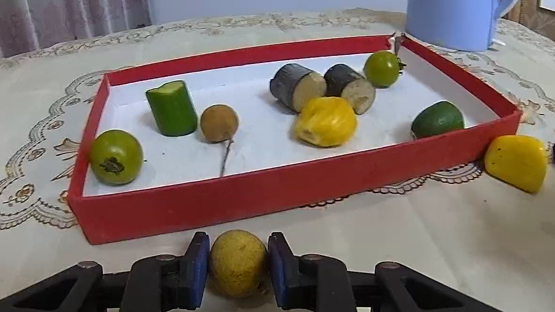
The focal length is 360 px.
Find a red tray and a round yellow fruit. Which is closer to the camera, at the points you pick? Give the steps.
Red tray: at (121, 216), depth: about 17.1 cm
Round yellow fruit: at (237, 254), depth: about 13.2 cm
Depths: 13.2 < 17.1
Closer: round yellow fruit
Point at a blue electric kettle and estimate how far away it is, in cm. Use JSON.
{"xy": [455, 6], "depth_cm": 41.8}
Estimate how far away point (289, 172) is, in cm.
17.6
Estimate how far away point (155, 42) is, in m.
0.501
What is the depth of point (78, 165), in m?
0.190
